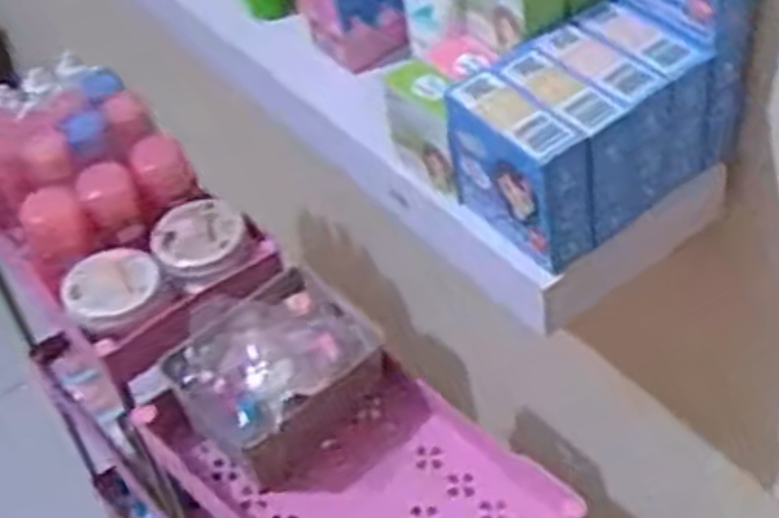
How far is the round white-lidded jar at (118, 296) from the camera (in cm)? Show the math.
Endpoints: (59, 291), (163, 290)
Physical size ≈ 8.6 cm
Size in pixels = √((163 − 59)² + (291 − 290)²) = 104 px
Focal length ≈ 1100 px
Depth = focal length × physical size ÷ size in pixels = 1100 × 8.6 ÷ 104 = 91.0 cm
